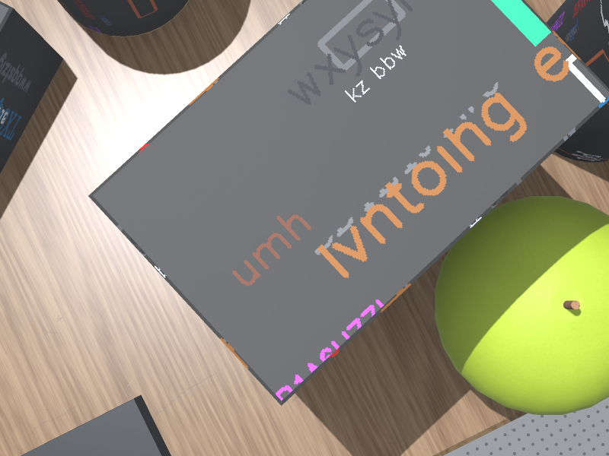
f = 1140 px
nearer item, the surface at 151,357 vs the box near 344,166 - the box near 344,166
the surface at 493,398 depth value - 14.0 in
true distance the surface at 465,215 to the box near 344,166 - 1.1 in
